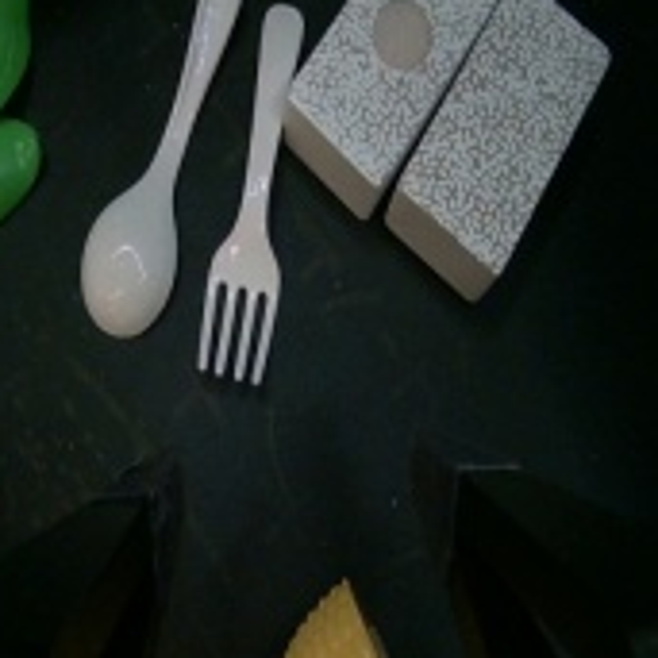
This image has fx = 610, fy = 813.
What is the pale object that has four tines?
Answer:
It is a fork.
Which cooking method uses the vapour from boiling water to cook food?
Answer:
Steaming
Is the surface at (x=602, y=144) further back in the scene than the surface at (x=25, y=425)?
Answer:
Yes
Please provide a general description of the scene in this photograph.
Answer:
The photograph shows a dark surface on which a pale spoon and fork lie near two blocks with a speckled pattern on top. Part of a glossy green object appears at the left edge, and the tip of a bumpy yellow object is visible at the bottom. Dark shapes, probably the jaws of a gripper, extend into view from the lower corners.
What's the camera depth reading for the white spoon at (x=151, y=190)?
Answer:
About 19.6 cm
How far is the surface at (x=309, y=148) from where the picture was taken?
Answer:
About 20.3 cm
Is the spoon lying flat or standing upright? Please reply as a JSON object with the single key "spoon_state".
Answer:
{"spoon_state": "lying flat"}
